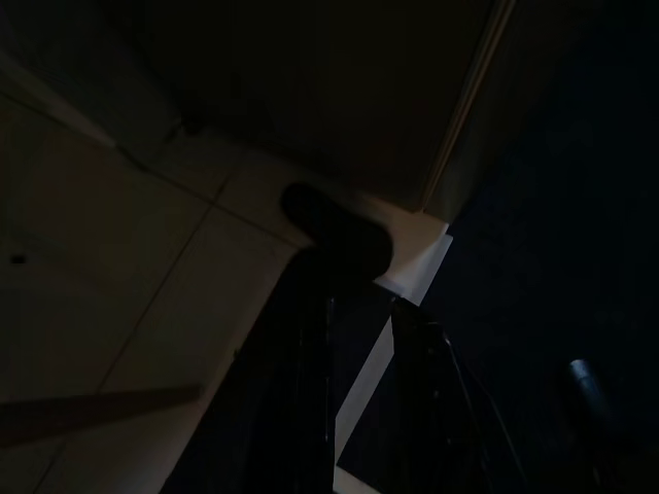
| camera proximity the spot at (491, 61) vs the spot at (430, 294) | spot at (491, 61) |
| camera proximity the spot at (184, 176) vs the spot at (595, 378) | spot at (595, 378) |
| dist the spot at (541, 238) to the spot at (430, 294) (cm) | 16.1 |
